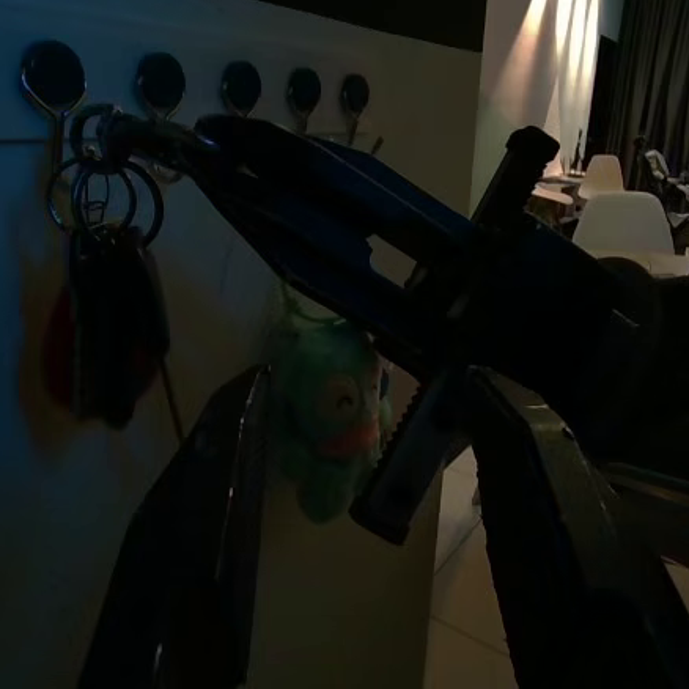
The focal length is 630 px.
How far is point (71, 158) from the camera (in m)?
0.203
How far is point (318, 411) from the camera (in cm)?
29.9
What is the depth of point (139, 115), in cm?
22.4
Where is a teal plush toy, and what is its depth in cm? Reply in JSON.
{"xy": [329, 378], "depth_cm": 30.0}
